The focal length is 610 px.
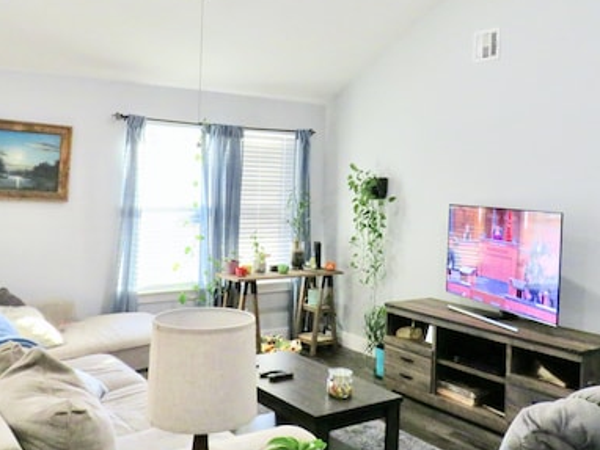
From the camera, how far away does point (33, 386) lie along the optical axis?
204 cm

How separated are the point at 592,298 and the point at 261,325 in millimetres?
3117

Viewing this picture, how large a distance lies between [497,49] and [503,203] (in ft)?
3.84

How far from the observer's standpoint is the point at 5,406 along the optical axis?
1.98 metres

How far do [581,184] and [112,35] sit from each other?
353 centimetres

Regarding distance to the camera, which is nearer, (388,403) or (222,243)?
(388,403)

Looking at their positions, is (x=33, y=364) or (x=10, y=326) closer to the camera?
(x=33, y=364)

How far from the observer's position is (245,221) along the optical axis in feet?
19.5

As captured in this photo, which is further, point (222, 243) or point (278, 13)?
point (222, 243)

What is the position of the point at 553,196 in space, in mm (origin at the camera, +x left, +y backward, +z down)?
(-1753, -4227, -203)

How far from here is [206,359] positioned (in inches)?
62.1

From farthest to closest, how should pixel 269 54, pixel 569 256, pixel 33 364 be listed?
pixel 269 54, pixel 569 256, pixel 33 364

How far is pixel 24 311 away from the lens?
4.26 m

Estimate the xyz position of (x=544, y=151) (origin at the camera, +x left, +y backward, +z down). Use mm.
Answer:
(-1718, -4276, -527)

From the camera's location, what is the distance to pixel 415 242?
5271mm

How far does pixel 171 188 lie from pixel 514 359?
316 cm

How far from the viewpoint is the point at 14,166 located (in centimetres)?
458

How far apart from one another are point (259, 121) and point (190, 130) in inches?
29.3

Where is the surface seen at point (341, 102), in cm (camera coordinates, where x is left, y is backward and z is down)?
(-42, -611, -126)

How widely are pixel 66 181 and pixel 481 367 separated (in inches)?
135

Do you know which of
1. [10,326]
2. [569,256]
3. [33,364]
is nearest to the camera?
[33,364]

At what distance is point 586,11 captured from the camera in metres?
3.97

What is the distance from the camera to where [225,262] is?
5536mm
